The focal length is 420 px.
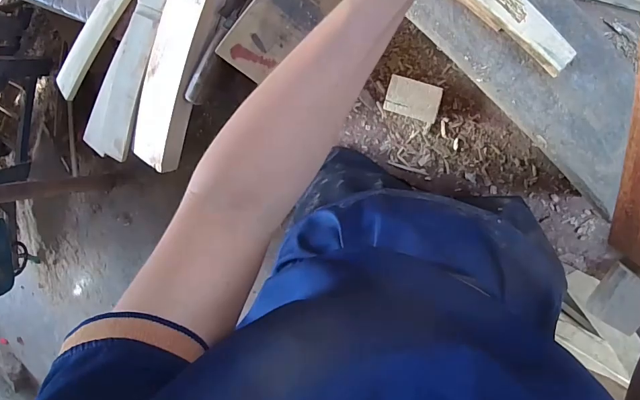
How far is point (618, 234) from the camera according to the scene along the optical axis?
0.243 metres

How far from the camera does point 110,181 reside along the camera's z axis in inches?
60.96

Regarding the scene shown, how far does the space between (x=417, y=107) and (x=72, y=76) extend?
2.290 ft

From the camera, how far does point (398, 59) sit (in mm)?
557

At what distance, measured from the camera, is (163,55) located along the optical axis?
616 millimetres

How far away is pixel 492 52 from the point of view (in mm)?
397

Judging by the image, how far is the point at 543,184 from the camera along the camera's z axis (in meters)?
0.541

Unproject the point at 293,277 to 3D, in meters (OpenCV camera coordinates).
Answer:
(-0.022, 0.059, 0.318)

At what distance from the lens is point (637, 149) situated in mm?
206

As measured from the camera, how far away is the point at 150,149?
67.6cm

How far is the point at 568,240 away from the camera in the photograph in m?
0.552

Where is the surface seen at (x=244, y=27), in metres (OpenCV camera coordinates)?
(-0.118, -0.241, 0.551)

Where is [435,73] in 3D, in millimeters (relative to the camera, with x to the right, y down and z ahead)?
(158, -181, 551)
